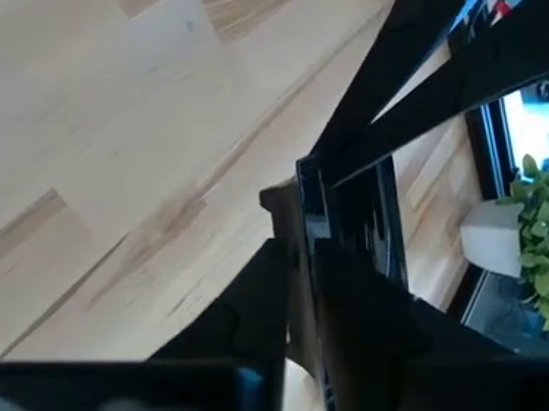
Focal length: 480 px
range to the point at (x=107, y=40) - 22.6cm
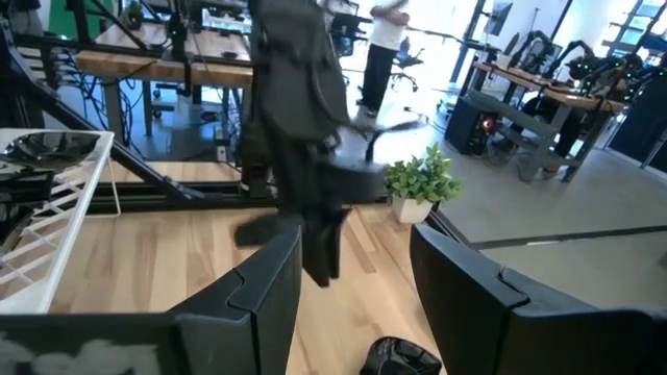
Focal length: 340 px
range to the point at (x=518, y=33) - 356.6cm
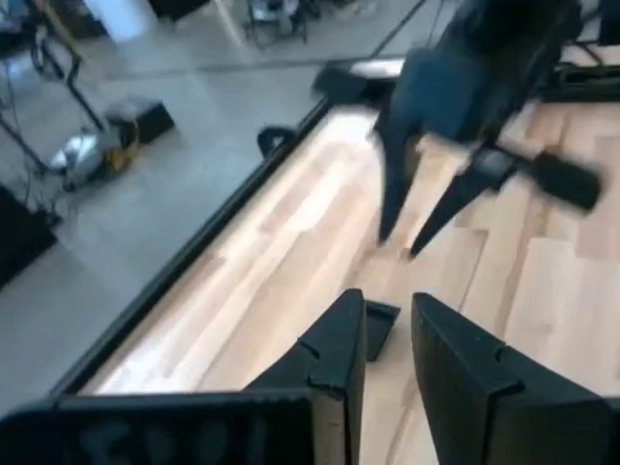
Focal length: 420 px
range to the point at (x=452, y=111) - 19.4cm
